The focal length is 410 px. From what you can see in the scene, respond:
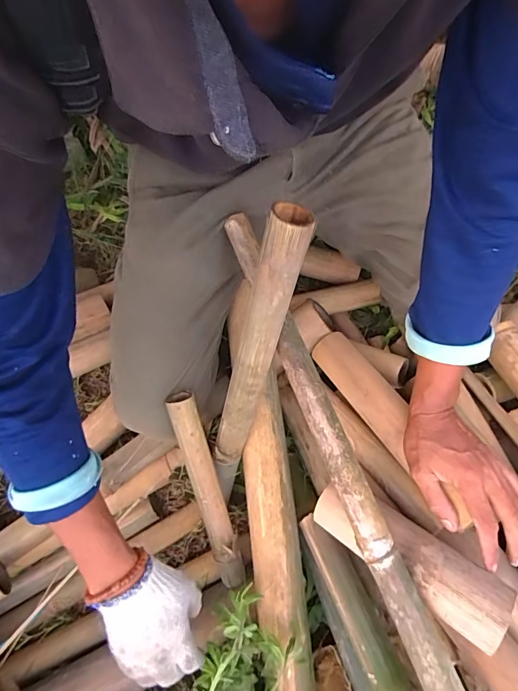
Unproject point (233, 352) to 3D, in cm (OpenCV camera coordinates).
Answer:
(-3.8, 1.0, 61.8)

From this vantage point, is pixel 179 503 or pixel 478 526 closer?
pixel 478 526

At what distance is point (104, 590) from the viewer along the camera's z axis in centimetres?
39.8

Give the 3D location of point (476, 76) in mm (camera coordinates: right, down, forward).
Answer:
(145, -180, 277)

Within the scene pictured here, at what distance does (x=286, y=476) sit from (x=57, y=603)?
15.49 inches

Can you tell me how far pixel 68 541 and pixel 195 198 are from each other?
1.275ft

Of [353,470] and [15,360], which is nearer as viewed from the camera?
[15,360]

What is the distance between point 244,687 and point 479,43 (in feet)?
2.120

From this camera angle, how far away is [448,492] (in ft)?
1.518

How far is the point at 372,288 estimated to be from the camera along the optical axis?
694mm

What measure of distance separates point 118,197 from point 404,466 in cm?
68.8

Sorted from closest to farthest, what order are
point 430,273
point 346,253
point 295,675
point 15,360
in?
point 15,360
point 430,273
point 295,675
point 346,253

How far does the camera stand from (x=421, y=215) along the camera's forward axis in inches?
21.55

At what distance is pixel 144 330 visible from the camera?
52.1 cm

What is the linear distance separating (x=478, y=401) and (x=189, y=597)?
1.609 ft

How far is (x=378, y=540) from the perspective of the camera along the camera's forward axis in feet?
1.367

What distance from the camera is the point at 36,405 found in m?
0.362

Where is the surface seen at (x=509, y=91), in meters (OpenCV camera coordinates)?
(0.160, -0.162, 0.265)

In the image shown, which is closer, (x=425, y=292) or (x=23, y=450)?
(x=23, y=450)

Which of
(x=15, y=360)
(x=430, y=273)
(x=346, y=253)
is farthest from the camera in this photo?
(x=346, y=253)

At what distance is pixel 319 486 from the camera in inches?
23.89

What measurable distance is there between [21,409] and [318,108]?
322 mm

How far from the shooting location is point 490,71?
10.56 inches
